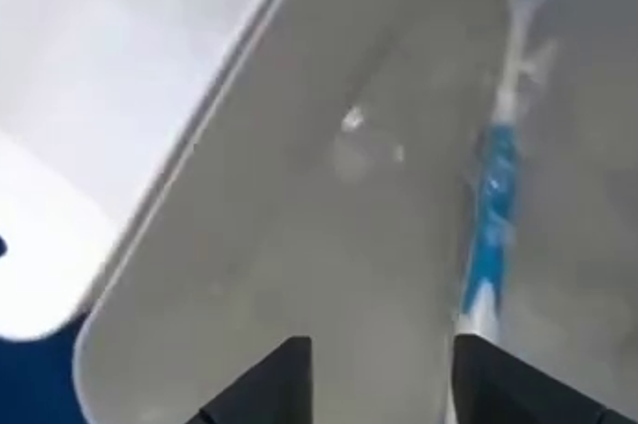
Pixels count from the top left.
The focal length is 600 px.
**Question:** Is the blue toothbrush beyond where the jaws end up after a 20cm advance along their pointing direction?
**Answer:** Nope

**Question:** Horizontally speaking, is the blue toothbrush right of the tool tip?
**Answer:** Yep

